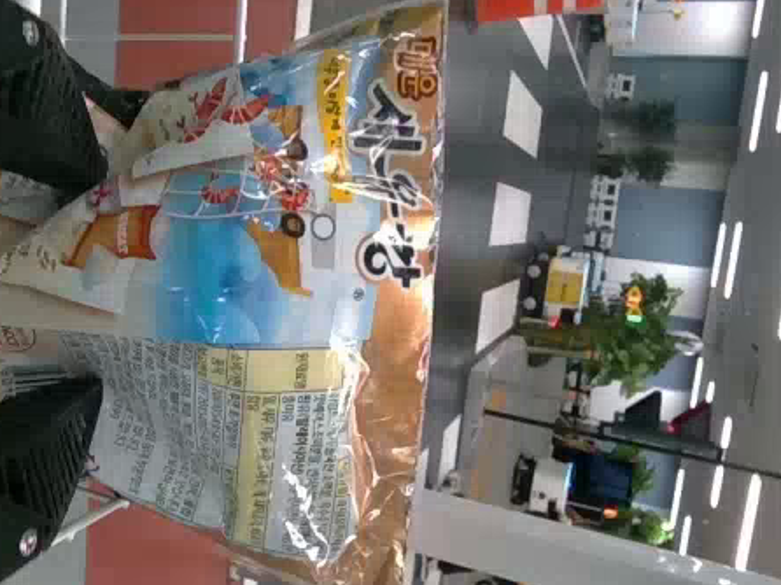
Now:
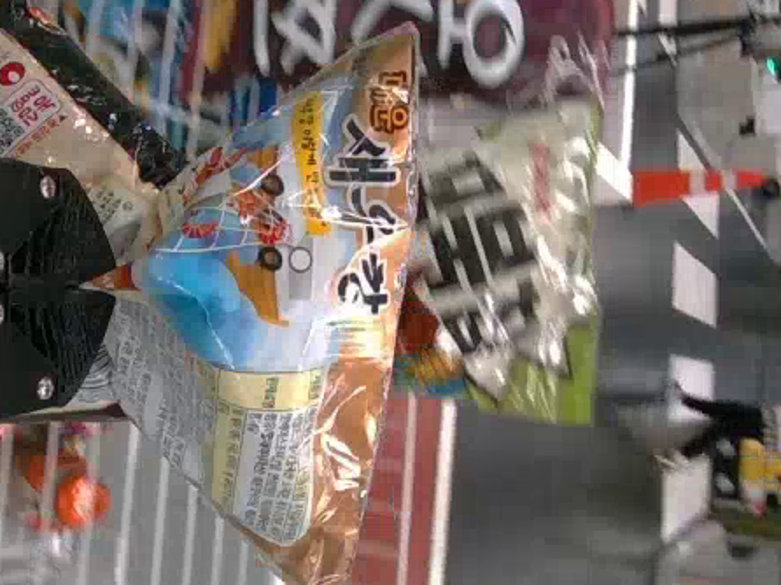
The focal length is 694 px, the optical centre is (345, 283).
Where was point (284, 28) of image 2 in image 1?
out of view
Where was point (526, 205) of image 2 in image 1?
out of view
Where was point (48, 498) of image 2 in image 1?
out of view
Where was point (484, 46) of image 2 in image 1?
out of view
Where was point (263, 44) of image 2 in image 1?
out of view
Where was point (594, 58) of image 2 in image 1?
out of view
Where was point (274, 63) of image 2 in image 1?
out of view
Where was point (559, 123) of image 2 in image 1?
out of view
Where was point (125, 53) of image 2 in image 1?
out of view
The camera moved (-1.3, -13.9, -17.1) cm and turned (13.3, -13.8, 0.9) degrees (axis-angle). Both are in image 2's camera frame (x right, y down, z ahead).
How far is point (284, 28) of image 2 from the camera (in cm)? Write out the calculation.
In image 1: out of view, so can't triangulate
Estimated depth ≈ 38.2 cm
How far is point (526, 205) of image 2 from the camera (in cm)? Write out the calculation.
In image 1: out of view, so can't triangulate
Estimated depth ≈ 35.4 cm
